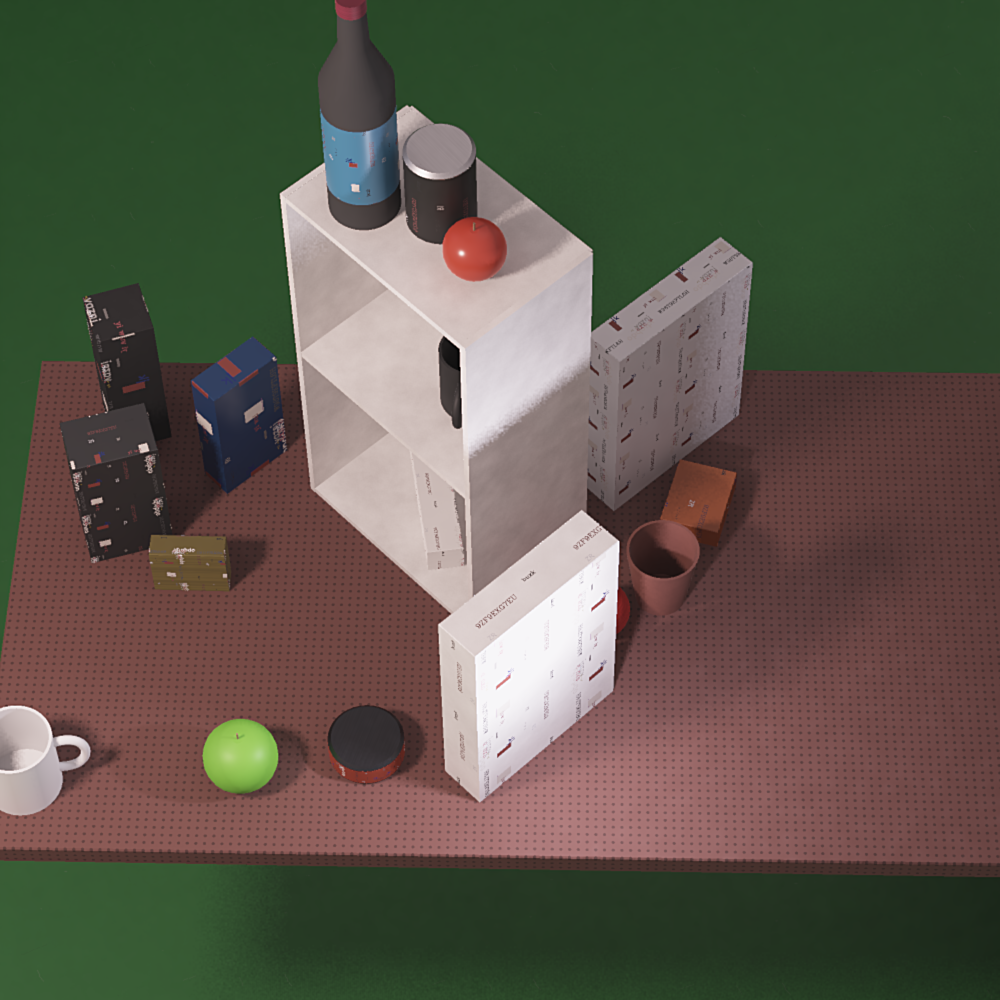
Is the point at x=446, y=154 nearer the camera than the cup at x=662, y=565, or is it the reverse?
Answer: The point at x=446, y=154
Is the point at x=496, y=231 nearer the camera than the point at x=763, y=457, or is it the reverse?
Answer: The point at x=496, y=231
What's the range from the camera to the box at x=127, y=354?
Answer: 3.49 metres
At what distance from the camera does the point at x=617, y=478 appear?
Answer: 3.52 metres
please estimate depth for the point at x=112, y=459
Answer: 3.39 metres
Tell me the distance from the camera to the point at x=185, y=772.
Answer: 3.37 metres
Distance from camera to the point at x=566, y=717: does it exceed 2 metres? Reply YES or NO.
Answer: YES
